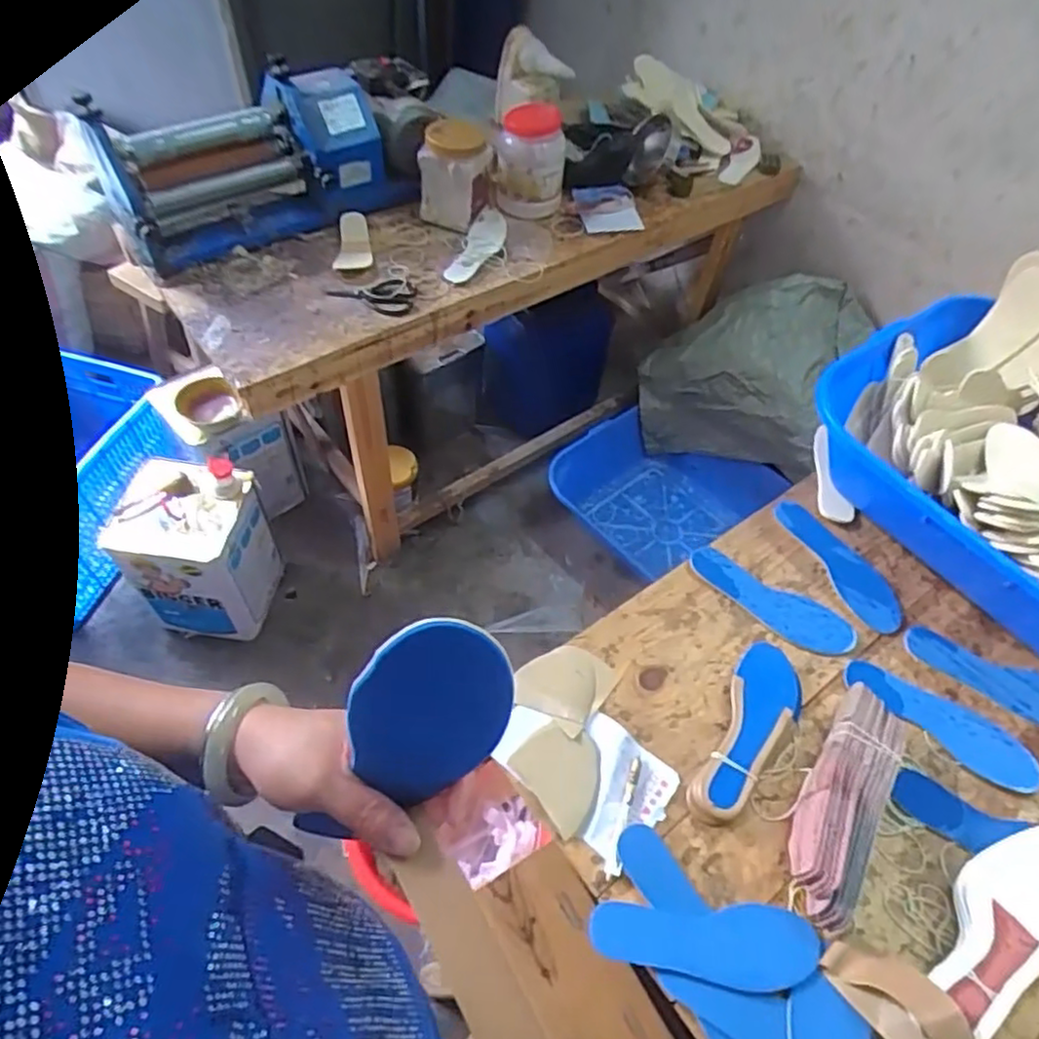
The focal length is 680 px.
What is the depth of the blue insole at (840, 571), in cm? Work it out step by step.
Edges: (777, 504), (901, 628)
True size ≈ 26.0 cm
Size in the image = √((901 - 777)² + (628 - 504)²) = 175 px
Distance = focal length · true size / size in the image = 680 · 26.0 / 175 = 101.0 cm
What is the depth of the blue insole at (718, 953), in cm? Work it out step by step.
Edges: (592, 946), (822, 949)
True size ≈ 23.3 cm
Size in the image = √((822 - 592)² + (949 - 946)²) = 230 px
Distance = focal length · true size / size in the image = 680 · 23.3 / 230 = 68.9 cm
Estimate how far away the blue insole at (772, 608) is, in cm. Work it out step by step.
Edges: (689, 558), (853, 650)
True size ≈ 26.3 cm
Size in the image = √((853 - 689)² + (650 - 558)²) = 188 px
Distance = focal length · true size / size in the image = 680 · 26.3 / 188 = 95.1 cm
